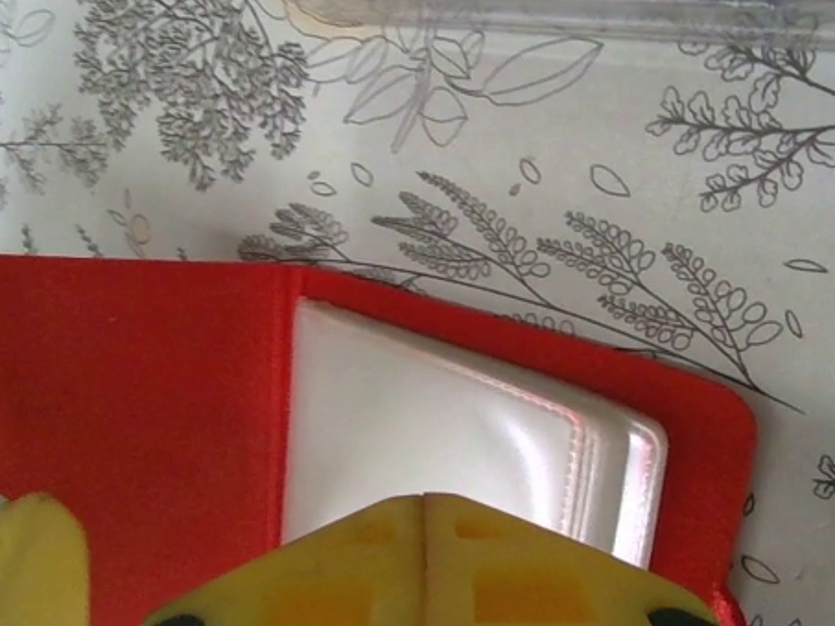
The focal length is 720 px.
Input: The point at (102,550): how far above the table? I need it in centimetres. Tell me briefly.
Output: It's 3 cm up.
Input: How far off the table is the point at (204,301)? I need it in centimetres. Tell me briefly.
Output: It's 2 cm up.
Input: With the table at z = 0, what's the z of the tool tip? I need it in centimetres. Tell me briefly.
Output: The tips are 3 cm up.
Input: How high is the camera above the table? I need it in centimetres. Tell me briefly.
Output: The camera is at 11 cm.
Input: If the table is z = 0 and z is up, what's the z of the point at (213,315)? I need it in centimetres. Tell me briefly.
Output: It's 2 cm up.
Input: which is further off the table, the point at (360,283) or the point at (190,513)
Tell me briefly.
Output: It's the point at (190,513).
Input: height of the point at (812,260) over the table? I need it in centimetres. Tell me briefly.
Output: It's 0 cm up.
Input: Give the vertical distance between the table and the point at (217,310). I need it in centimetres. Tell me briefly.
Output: Its height is 2 cm.
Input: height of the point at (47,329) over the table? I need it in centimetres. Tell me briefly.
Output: It's 4 cm up.
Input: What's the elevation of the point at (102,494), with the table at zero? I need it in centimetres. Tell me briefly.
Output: Its height is 3 cm.
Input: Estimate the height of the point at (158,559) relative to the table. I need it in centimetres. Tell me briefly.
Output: It's 3 cm up.
